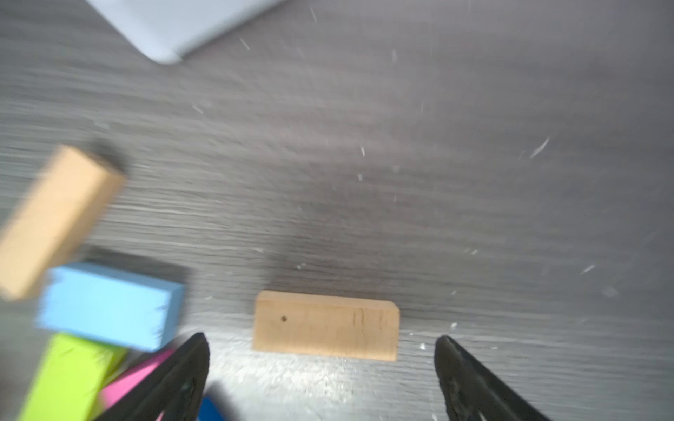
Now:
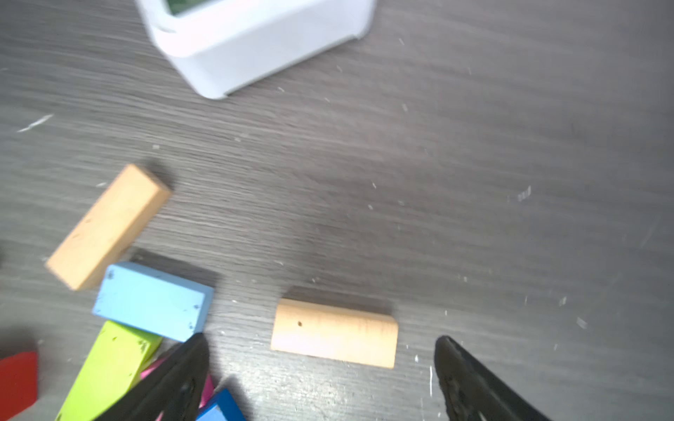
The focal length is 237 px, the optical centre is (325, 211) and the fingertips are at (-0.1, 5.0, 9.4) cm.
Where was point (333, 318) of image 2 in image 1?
[323, 308]
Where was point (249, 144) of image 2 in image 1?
[213, 115]
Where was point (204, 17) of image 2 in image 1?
out of view
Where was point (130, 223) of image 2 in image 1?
[76, 216]
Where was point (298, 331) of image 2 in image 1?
[283, 327]
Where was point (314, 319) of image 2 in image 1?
[301, 312]
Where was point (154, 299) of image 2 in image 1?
[111, 303]
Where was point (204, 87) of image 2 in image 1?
[147, 45]
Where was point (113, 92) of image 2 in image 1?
[47, 64]
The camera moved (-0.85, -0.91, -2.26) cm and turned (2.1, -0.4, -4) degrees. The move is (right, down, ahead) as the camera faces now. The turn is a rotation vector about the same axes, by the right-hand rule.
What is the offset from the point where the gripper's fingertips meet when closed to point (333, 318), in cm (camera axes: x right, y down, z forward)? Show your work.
Match in image 1: (323, 308)
Lens distortion: small
Without the rotation = (323, 308) rotated by (-2.1, 0.4, 4) degrees = (317, 318)
Disparity in x = 317 - 333 = -16 px
Pixels from centre = 317 - 325 = -8 px
Depth = (focal length * move right - pixels from centre * move ahead) / disparity = (237 * (-0.85) - (-8) * (-2.26)) / (-16) = (-201.45 - 18.08) / (-16) = -219.53 / (-16) = 13.7 cm
Right of the camera: about 0.5 cm
Down from the camera: about 5.8 cm
Offset = (right, down, depth) - fingertips = (0.5, 5.8, 13.7) - (-0.1, 5.0, 9.4) = (0.6, 0.8, 4.3) cm
Would closing now pinch that exact spot? no
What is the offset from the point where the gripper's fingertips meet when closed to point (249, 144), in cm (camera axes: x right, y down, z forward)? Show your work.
Match in image 1: (213, 115)
Lens distortion: small
Without the rotation = (213, 115) rotated by (-2.1, 0.4, 4) degrees = (223, 118)
Disparity in x = 223 - 249 = -26 px
Pixels from centre = 223 - 325 = -102 px
Depth = (focal length * move right - pixels from centre * move ahead) / disparity = (237 * (-0.85) - (-102) * (-2.26)) / (-26) = (-201.45 - 230.52) / (-26) = -431.97 / (-26) = 16.6 cm
Right of the camera: about -5.3 cm
Down from the camera: about -4.4 cm
Offset = (right, down, depth) - fingertips = (-5.3, -4.4, 16.6) - (-0.1, 5.0, 9.4) = (-5.2, -9.4, 7.2) cm
Would closing now pinch that exact spot? no
